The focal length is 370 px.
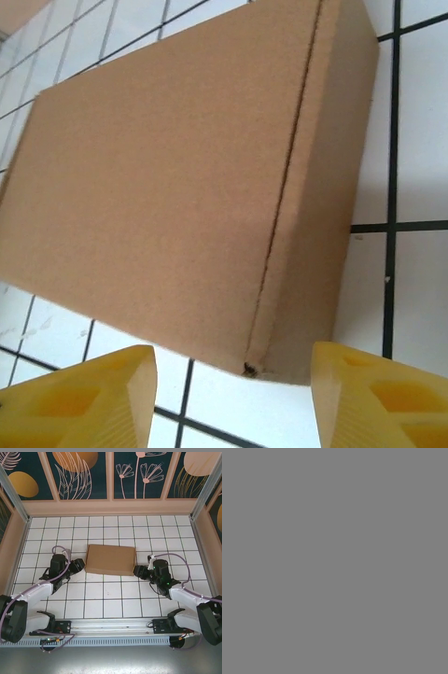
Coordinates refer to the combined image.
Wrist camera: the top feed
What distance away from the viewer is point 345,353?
82mm

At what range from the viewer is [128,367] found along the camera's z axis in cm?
7.7

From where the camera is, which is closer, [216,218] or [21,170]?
[216,218]

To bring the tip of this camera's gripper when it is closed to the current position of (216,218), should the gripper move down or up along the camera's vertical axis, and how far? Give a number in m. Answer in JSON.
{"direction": "up", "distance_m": 0.037}

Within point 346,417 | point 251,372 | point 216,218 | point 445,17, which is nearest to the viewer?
point 346,417

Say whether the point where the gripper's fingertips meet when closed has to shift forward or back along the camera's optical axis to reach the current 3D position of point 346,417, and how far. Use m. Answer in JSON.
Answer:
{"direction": "back", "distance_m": 0.026}

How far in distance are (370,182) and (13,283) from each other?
0.231 meters

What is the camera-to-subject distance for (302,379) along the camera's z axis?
0.139 metres

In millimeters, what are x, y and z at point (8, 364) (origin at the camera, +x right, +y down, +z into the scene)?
(-188, 123, 319)

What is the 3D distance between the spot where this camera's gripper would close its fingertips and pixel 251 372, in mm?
32

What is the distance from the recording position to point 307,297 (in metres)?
0.137

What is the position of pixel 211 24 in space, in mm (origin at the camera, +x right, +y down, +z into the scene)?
(-6, -102, 189)

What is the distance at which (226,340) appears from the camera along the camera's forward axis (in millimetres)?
128

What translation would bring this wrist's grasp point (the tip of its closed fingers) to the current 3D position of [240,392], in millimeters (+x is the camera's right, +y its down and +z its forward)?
(5, 45, 82)

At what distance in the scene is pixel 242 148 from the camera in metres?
0.150

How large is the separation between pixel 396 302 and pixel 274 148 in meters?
0.077

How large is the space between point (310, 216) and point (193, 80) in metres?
0.098

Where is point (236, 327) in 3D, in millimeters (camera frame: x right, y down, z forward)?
(4, 36, 127)

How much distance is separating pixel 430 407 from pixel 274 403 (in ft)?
0.360

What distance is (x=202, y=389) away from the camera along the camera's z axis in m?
0.188

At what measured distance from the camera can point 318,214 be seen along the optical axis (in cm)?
14.0

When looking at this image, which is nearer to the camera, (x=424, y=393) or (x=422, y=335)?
(x=424, y=393)

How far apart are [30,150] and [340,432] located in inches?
12.02

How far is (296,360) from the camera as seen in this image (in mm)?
133

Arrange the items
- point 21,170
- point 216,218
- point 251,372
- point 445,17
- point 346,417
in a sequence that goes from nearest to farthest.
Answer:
point 346,417 → point 251,372 → point 216,218 → point 445,17 → point 21,170

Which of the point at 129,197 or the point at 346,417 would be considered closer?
the point at 346,417

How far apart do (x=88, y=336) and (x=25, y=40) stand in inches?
22.03
